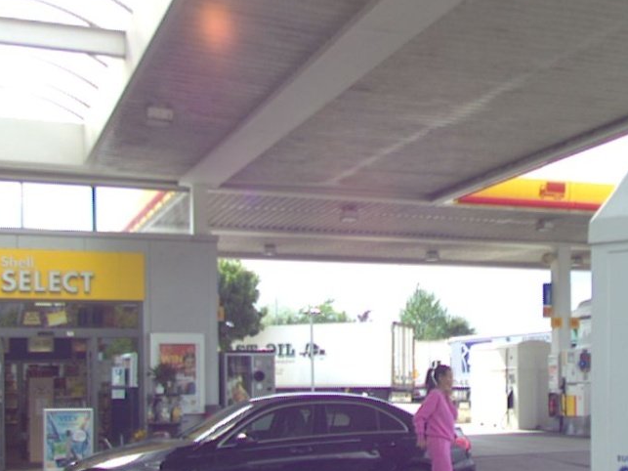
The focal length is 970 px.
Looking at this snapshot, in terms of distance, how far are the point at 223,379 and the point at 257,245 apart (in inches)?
353

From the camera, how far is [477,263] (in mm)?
30706

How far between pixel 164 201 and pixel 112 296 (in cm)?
285

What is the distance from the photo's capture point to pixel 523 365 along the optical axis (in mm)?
26846

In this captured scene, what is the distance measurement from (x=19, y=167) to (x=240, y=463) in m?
8.87

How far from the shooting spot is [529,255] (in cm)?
2860

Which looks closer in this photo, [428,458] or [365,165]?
[428,458]

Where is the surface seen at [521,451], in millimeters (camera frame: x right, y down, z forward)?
(4342, 4384, 19879)

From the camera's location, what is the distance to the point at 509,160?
1654cm

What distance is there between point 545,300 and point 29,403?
14.1 m

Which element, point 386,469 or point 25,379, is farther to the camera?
point 25,379

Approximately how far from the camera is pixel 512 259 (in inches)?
1164

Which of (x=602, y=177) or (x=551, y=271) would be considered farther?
(x=551, y=271)

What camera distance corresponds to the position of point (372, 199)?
754 inches

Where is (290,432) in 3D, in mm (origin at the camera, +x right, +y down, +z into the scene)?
(-263, 2222, 11169)

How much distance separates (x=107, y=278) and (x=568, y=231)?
480 inches

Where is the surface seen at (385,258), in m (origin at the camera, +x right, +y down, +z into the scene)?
(2.14, 0.68, 29.04)

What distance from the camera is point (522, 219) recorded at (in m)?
22.4

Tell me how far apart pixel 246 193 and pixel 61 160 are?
3.55 m

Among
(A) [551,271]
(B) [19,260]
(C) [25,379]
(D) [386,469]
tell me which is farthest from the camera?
(A) [551,271]

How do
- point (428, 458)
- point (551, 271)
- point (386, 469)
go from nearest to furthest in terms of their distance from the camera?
point (428, 458) < point (386, 469) < point (551, 271)

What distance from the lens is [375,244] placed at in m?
26.0

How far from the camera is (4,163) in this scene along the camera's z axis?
16058 millimetres
